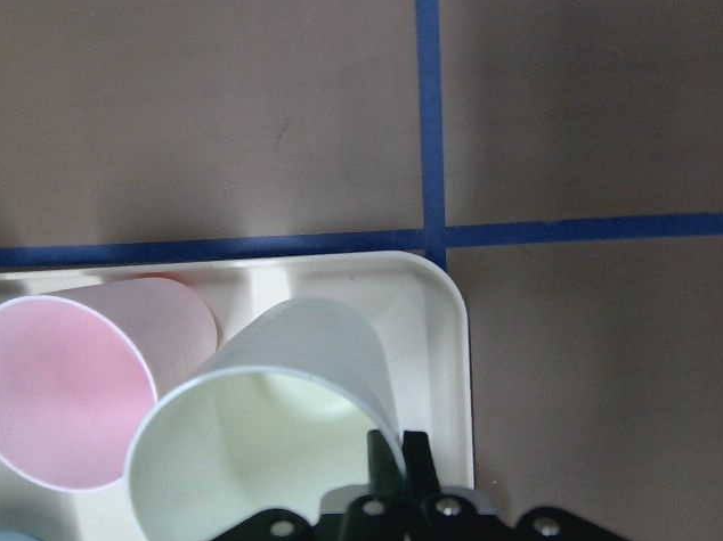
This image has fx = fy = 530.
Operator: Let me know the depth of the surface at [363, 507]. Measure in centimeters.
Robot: 11.3 cm
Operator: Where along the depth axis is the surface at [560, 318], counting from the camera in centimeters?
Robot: 24.8 cm
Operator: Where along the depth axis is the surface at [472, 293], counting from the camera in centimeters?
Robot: 25.1 cm
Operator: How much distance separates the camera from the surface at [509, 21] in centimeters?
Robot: 22.5 cm
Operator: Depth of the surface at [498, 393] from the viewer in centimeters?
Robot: 25.9 cm
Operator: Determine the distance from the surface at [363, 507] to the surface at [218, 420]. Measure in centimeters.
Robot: 9.5 cm
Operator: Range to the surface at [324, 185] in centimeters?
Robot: 24.8 cm
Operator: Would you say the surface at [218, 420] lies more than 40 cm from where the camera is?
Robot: no
